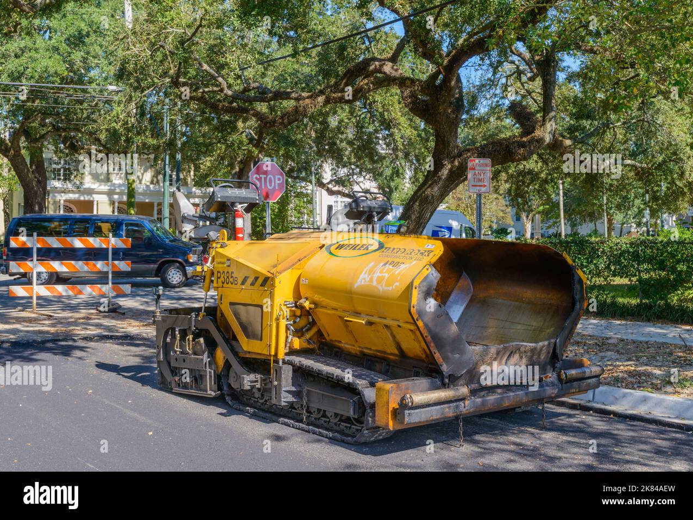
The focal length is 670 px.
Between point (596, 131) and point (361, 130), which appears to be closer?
point (596, 131)

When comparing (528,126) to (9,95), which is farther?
(9,95)

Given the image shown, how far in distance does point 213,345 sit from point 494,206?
50.2 meters

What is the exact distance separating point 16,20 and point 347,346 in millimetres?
17744

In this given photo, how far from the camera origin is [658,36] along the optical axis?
9.75 meters

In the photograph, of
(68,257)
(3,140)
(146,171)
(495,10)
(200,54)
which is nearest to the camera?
(495,10)

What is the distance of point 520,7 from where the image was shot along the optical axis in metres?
10.9

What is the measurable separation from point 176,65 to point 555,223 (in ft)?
152

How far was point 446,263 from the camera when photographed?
6.49 metres

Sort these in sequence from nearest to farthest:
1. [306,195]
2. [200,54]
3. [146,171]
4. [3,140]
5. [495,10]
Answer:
[495,10], [200,54], [306,195], [3,140], [146,171]

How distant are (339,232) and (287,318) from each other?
3.57ft

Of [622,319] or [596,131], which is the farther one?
[596,131]

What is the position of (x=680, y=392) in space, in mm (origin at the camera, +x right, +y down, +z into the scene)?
(3713, 1472, 7422)

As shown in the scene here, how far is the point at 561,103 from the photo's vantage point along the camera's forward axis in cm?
1866

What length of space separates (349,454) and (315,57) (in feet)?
53.3

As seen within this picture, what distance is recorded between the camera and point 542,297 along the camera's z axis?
6.55 m

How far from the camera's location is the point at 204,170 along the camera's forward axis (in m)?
34.7

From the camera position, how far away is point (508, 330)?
6.66m

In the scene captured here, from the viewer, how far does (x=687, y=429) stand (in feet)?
21.5

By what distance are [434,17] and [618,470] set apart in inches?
417

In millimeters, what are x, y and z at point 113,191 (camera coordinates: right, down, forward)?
(-16225, -4771, 46754)

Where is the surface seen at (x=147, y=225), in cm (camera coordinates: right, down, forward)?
(-601, -103, 2026)

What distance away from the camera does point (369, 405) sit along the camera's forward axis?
18.0 feet
